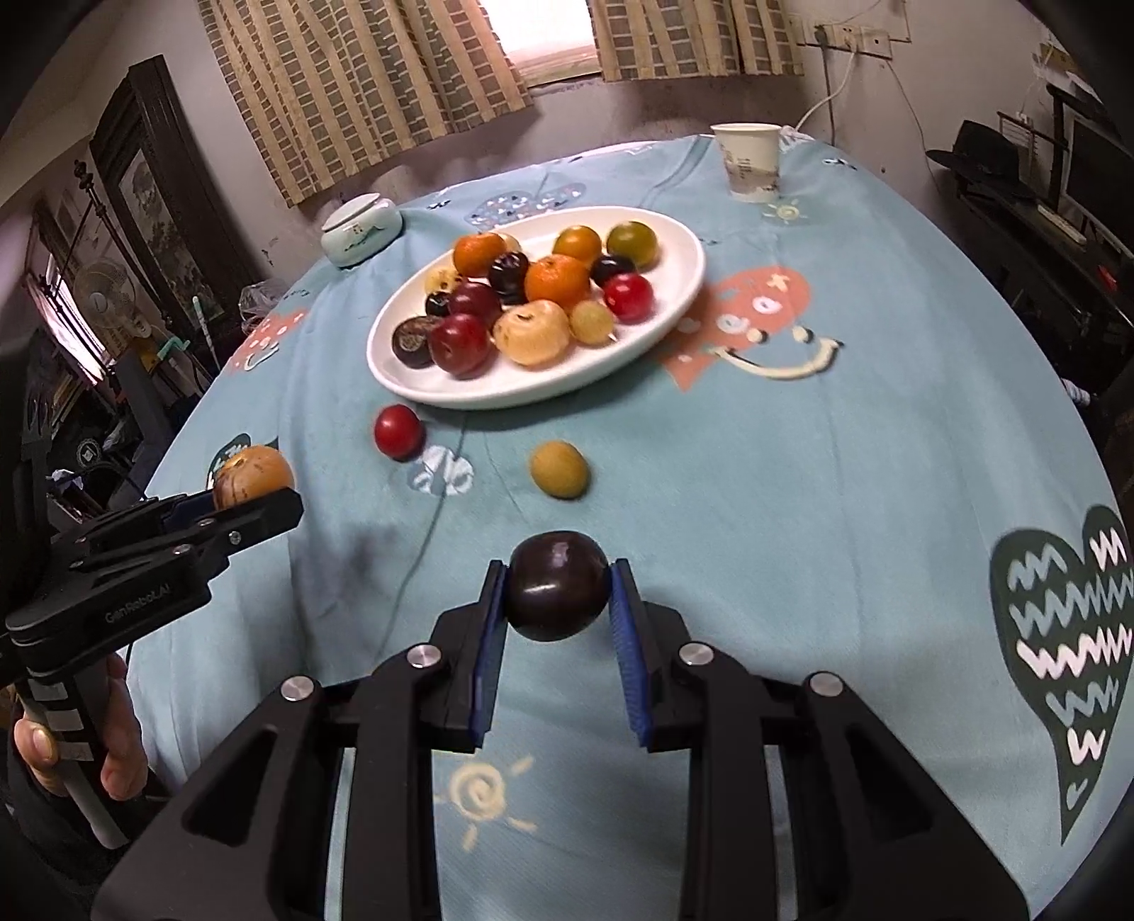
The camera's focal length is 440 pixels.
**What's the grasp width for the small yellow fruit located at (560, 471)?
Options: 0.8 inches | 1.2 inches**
1.2 inches

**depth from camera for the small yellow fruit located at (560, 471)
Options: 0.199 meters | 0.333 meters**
0.199 meters

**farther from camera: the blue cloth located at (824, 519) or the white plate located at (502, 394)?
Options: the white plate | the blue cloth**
the white plate

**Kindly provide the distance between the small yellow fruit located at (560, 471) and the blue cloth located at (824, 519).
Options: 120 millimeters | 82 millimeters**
120 millimeters

